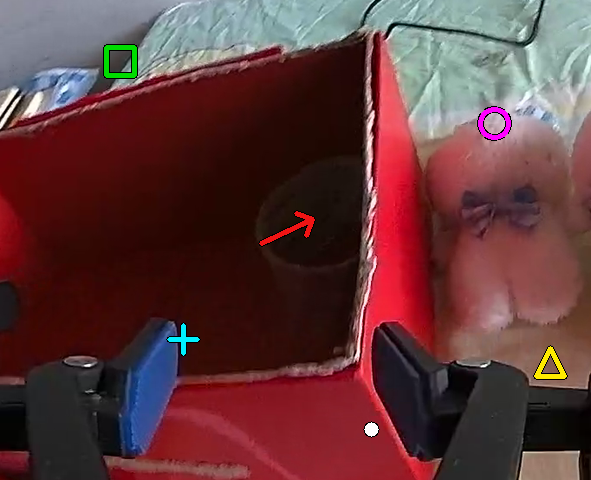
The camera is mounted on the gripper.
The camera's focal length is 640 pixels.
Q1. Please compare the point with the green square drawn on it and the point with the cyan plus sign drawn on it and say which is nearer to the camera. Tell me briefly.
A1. I'd say the point with the cyan plus sign drawn on it.

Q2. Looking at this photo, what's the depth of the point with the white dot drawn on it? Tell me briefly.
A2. I'd estimate 21.5 cm.

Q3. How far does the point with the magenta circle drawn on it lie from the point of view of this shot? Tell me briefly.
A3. About 32.0 cm.

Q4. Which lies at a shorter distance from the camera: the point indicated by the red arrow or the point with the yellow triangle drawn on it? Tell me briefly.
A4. The point with the yellow triangle drawn on it, I think.

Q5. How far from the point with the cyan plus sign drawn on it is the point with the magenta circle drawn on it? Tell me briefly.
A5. It's about 22.4 cm.

